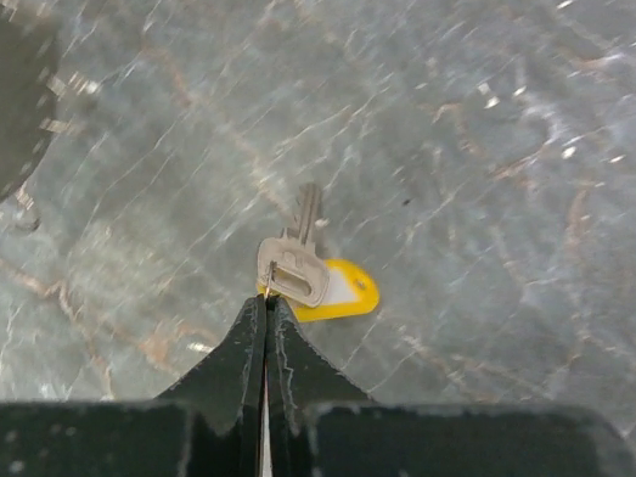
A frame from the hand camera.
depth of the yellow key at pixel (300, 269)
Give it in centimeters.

15 cm.

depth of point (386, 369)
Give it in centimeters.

19 cm.

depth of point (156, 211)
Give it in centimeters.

20 cm.

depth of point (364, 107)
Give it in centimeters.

20 cm.

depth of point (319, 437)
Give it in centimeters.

3 cm.

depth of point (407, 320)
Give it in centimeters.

19 cm.

